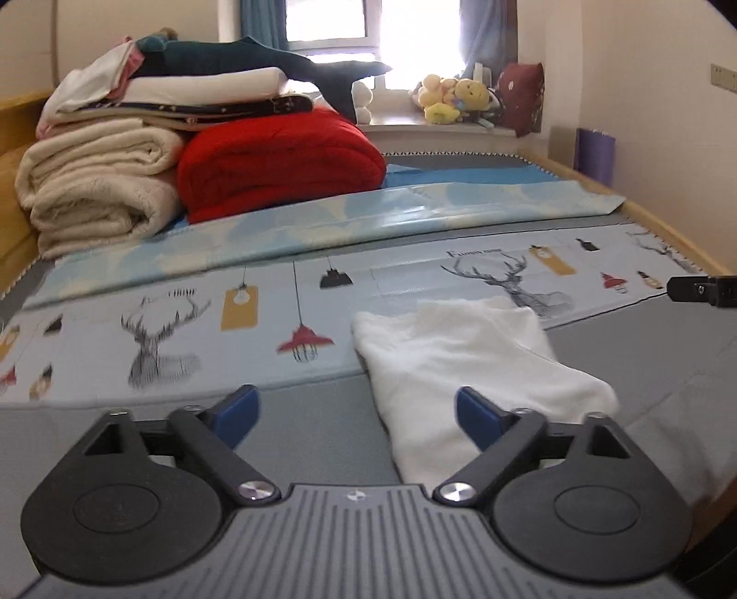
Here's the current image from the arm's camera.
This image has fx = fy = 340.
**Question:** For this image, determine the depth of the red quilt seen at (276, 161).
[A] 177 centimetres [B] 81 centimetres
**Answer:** [B]

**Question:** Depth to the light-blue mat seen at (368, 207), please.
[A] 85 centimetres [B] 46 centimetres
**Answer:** [A]

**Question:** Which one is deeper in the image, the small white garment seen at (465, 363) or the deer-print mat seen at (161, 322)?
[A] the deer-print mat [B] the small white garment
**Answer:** [A]

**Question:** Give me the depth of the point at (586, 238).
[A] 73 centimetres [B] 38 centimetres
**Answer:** [A]

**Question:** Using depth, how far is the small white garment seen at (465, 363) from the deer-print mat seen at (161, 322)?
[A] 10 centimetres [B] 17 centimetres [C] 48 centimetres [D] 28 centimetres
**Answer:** [C]

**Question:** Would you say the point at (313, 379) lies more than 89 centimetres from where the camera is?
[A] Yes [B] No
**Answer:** [B]

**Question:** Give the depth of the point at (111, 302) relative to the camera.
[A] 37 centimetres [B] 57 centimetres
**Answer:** [B]

